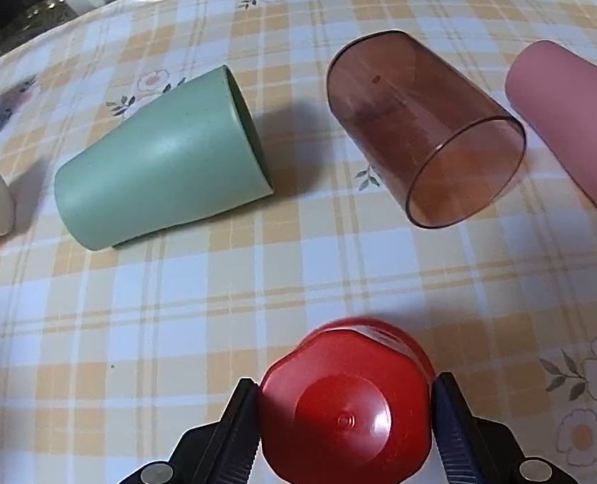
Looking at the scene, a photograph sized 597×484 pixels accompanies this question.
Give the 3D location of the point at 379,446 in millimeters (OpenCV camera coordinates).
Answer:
(20, 52, 101)

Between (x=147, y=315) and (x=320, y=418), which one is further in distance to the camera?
(x=147, y=315)

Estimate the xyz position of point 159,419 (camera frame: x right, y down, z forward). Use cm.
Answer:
(-6.7, 8.2, 18.7)

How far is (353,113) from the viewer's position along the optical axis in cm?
21.2

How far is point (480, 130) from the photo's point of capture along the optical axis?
0.189 m

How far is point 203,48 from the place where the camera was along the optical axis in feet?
1.109

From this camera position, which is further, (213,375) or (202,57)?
(202,57)

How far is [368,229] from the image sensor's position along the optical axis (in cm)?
22.4

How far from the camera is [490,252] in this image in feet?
0.679

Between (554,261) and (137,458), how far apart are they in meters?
0.231

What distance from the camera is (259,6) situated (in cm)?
36.5

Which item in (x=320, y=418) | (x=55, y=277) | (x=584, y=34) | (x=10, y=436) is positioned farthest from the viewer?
(x=584, y=34)

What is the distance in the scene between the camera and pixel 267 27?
0.342 meters

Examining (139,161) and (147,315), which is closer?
(139,161)

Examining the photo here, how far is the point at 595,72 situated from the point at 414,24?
170 millimetres

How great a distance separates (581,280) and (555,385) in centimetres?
6.0

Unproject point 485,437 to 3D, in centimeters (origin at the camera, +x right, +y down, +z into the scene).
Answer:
(3.9, 4.1, 7.9)

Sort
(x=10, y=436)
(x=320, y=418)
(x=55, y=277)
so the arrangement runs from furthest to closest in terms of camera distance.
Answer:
1. (x=55, y=277)
2. (x=10, y=436)
3. (x=320, y=418)

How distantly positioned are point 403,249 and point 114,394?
0.539 ft

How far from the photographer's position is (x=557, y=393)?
0.542 ft

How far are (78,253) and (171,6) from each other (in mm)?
275

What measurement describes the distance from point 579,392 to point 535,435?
3.1cm

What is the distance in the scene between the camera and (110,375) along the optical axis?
0.202 meters
